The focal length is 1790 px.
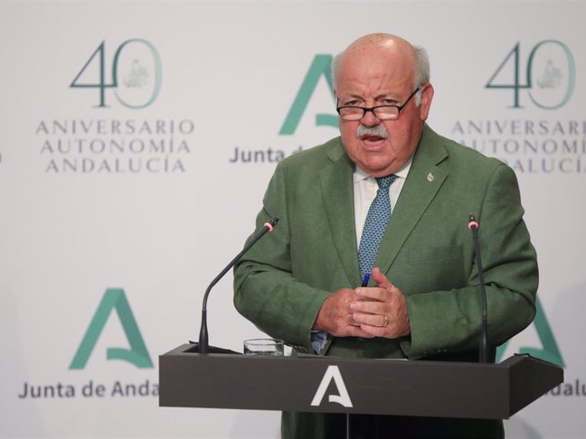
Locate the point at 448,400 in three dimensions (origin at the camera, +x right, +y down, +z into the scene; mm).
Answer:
(347, 404, 3986)

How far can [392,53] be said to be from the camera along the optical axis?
523 centimetres

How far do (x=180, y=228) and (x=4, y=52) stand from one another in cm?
116

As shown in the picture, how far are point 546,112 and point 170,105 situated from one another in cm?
175

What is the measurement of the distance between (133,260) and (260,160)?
2.48 ft

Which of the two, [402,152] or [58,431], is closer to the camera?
[402,152]

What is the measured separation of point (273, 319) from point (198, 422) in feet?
11.3

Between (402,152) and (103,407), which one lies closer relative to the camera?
(402,152)

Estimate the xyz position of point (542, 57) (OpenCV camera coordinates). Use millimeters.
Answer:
(1155, -752, 8301)

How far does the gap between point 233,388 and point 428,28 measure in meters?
4.47

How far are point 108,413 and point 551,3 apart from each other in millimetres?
2812

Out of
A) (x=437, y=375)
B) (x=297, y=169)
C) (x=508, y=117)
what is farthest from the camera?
(x=508, y=117)

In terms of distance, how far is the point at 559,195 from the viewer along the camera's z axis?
8.36m

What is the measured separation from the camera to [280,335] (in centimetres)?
509

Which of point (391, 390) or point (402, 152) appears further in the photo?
point (402, 152)

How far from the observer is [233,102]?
8.33 metres

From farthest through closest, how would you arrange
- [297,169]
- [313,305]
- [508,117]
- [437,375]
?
[508,117] → [297,169] → [313,305] → [437,375]

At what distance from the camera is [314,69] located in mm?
8329

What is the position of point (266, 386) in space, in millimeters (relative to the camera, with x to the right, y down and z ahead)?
(-61, 383, 4105)

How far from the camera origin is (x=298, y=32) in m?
8.34

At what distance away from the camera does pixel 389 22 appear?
831cm

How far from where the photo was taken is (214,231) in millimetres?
8319

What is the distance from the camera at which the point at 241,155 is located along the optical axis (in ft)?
27.2
